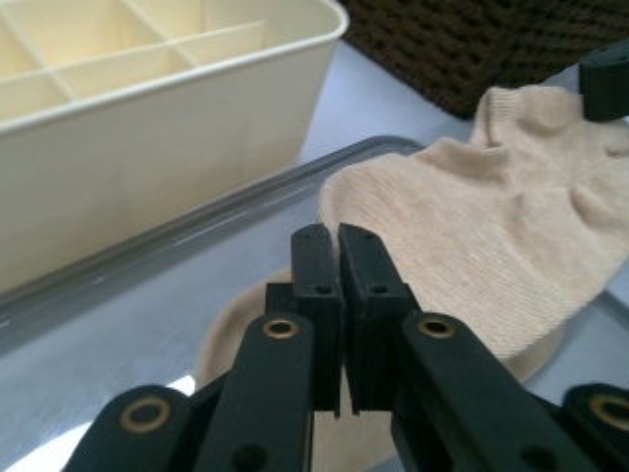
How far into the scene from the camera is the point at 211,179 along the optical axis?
190 millimetres

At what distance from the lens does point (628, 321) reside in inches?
8.37

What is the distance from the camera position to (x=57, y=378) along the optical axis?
143 millimetres

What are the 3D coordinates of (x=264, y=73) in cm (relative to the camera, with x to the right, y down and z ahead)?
(-2.0, -6.3, 16.4)

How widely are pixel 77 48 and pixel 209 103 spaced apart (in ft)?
0.433

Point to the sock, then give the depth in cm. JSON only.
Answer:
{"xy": [502, 225], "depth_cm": 16.4}

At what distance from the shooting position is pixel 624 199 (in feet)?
0.561

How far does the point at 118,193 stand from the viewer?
0.157 m

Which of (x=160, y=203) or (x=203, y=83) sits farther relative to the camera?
(x=160, y=203)

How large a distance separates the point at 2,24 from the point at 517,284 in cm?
25.2

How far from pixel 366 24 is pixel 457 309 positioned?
0.253 m

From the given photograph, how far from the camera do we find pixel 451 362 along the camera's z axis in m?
0.063

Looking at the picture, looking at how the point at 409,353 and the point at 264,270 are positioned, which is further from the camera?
the point at 264,270

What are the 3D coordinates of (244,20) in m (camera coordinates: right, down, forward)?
(-0.040, -0.123, 0.241)

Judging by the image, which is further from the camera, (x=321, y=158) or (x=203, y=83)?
(x=321, y=158)

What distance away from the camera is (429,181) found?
16.8cm

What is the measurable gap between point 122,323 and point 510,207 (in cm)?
15.6

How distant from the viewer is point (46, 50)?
8.60 inches

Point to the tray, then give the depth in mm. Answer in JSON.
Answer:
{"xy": [168, 244], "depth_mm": 186}
